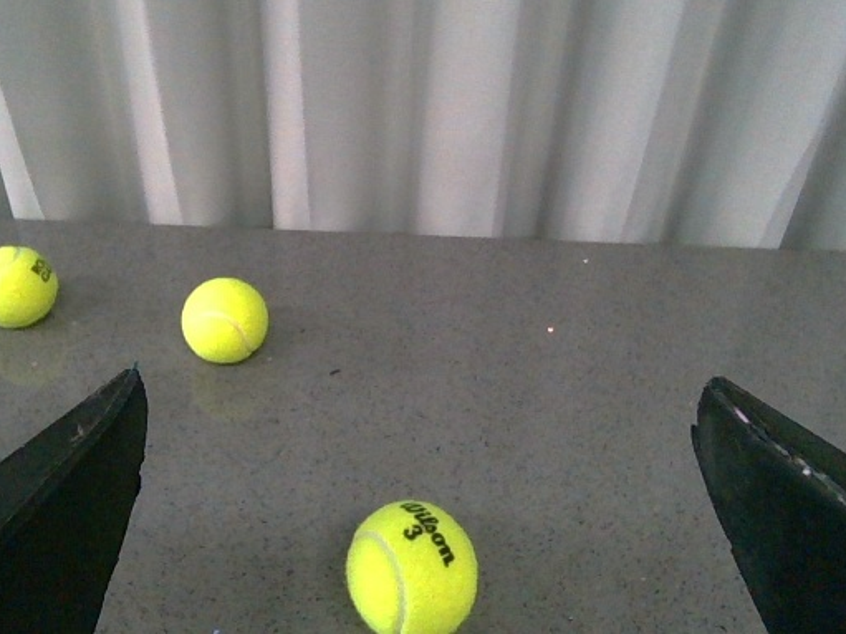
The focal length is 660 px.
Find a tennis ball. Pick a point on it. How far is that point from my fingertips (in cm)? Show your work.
Where the fingertips would meet: pixel (408, 393), depth ≈ 10.0 cm
Tennis ball: pixel (413, 563), depth ≈ 31.5 cm
Forward = object depth − fingertip depth = 31.5 − 10.0 = 21.5 cm
Right of the fingertips ≈ 1.9 cm
Down from the fingertips ≈ 13.0 cm
Distance = √(forward² + right² + down²) = √(21.5² + 1.9² + 13.0²) = 25.2 cm
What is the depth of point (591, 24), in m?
0.621
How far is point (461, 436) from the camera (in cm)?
46.6
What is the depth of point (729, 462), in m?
0.090
